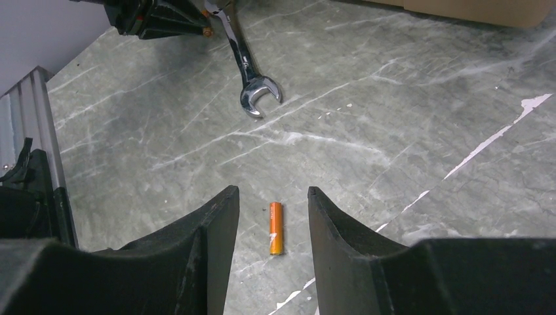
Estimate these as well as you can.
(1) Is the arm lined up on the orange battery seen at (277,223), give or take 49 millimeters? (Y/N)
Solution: N
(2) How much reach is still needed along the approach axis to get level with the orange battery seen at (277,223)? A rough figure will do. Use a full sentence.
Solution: Only counting the approach direction, the orange battery seen at (277,223) is forward of the fingertip plane by 3 centimeters.
